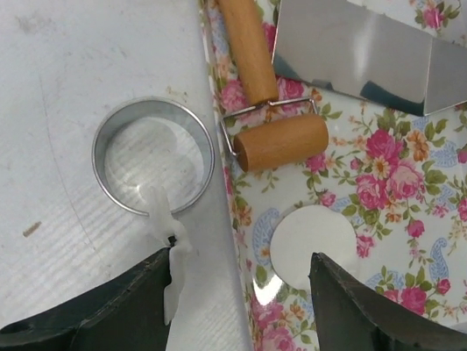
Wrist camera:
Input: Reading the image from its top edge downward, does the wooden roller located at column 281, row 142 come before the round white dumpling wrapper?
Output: yes
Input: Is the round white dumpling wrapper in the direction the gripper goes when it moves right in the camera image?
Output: yes
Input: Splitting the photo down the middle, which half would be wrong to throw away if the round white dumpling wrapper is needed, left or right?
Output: right
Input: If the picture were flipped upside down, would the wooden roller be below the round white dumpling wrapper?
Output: yes
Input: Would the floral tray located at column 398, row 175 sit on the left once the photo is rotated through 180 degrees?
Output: yes
